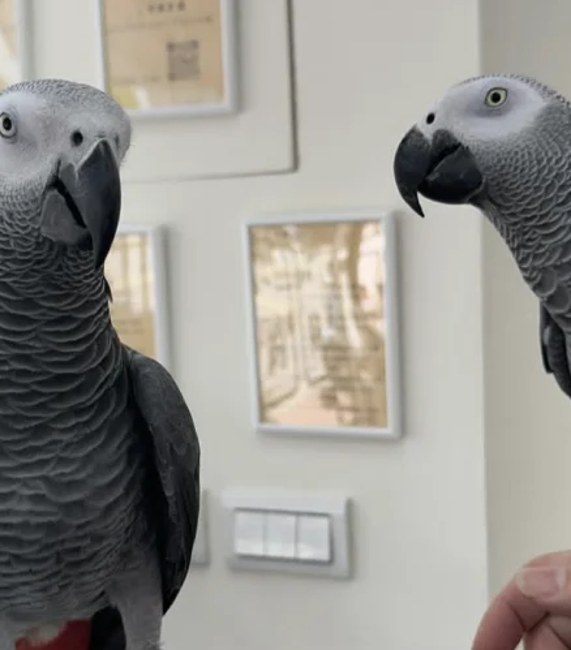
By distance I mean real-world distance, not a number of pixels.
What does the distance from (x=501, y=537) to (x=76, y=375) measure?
712mm

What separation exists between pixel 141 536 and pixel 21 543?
8 centimetres

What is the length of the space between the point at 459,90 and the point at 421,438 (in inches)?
25.0

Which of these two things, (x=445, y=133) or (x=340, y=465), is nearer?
(x=445, y=133)

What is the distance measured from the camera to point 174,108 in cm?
115

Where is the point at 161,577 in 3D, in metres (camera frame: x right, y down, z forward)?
(-0.08, 0.17, 0.69)

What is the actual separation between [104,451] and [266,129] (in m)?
0.61

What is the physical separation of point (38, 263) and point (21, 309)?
35 mm

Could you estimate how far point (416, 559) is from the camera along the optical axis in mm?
1197

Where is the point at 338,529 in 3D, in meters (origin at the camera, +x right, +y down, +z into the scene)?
(0.06, 0.23, 1.21)

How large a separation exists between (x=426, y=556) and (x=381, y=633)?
12 centimetres

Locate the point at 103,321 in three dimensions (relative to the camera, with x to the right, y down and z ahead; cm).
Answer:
(-10, 0, 60)

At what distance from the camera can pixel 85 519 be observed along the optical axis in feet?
2.04

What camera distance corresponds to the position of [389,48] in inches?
45.2

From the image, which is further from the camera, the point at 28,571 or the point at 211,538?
the point at 211,538

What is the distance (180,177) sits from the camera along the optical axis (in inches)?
47.4

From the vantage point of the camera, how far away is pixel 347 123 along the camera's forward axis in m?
1.17

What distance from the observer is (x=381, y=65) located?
1157mm

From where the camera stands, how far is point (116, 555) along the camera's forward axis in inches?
25.7

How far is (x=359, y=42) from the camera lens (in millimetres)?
1161

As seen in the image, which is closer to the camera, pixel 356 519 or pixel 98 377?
pixel 98 377
